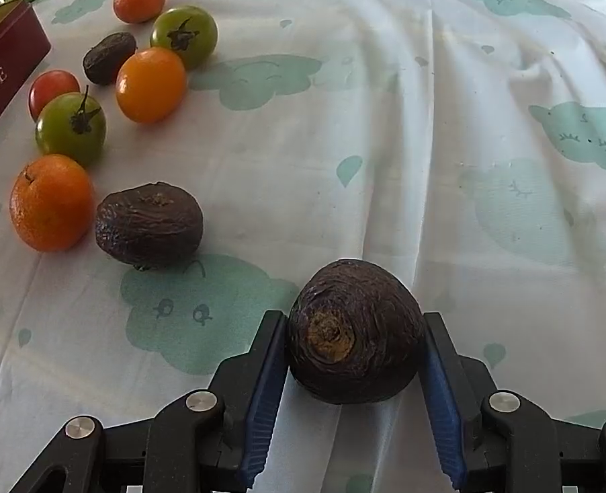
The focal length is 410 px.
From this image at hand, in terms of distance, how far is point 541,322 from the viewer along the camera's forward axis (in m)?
0.121

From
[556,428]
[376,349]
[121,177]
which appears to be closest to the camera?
[556,428]

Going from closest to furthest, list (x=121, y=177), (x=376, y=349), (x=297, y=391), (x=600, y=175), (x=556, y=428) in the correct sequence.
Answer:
1. (x=556, y=428)
2. (x=376, y=349)
3. (x=297, y=391)
4. (x=600, y=175)
5. (x=121, y=177)

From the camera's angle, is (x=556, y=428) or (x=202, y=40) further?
(x=202, y=40)

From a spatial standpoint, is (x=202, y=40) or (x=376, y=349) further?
(x=202, y=40)

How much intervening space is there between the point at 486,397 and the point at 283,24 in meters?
0.224

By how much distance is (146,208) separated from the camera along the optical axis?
13.3 centimetres

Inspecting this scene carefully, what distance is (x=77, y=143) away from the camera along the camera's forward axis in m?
0.164

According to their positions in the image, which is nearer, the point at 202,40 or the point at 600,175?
the point at 600,175

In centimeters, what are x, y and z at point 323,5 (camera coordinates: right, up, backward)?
(1.0, 15.1, -22.8)

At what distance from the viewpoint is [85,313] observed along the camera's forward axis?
0.145 metres

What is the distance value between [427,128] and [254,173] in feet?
0.248

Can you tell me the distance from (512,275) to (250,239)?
0.095 m

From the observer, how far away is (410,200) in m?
0.150

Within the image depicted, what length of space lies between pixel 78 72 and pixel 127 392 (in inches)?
8.41

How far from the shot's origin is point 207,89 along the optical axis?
199 mm

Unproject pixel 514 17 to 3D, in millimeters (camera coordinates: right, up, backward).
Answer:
(129, 142, -205)

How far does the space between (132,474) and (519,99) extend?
8.16 inches

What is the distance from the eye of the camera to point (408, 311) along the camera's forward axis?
0.349 ft

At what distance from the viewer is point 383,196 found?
152mm

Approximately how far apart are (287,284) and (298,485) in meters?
0.067

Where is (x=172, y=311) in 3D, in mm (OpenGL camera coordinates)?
(-47, -23, -142)

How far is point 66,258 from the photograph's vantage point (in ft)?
0.520
